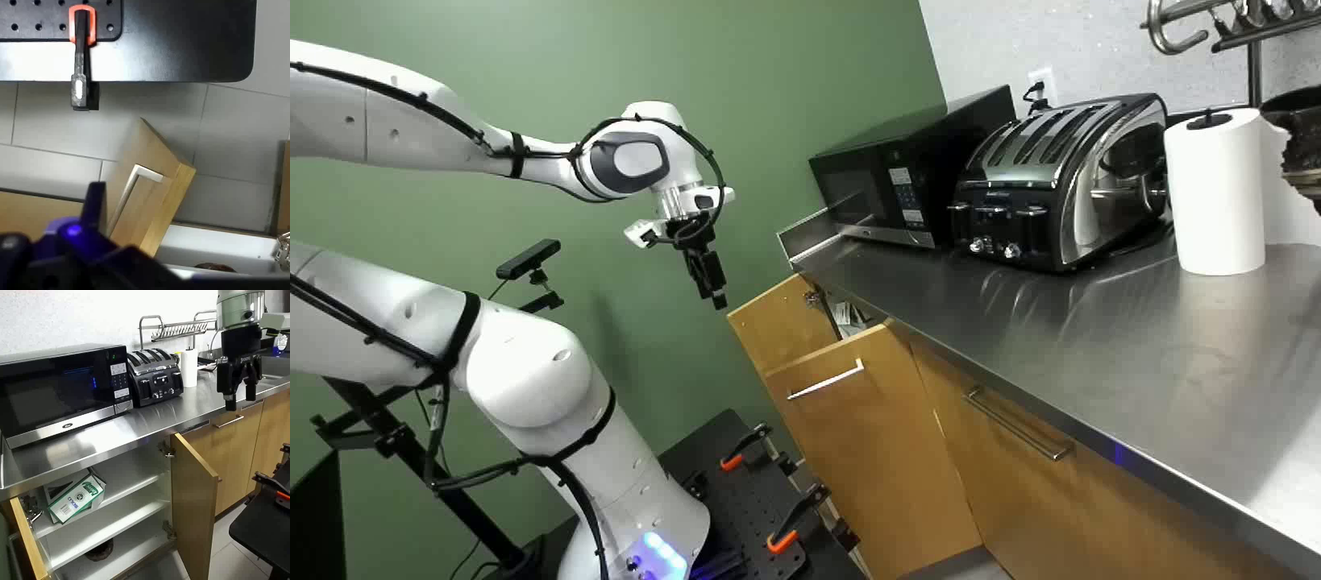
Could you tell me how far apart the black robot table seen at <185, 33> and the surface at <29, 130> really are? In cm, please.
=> around 83.9 cm
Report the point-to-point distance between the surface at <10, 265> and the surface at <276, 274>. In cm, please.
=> around 112.2 cm
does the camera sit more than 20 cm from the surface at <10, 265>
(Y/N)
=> N
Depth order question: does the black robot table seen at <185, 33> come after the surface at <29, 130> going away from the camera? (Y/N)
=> N
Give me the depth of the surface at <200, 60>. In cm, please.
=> around 42.3 cm
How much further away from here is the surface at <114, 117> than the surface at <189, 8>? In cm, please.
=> around 74.4 cm
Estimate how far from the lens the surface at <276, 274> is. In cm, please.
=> around 106.9 cm
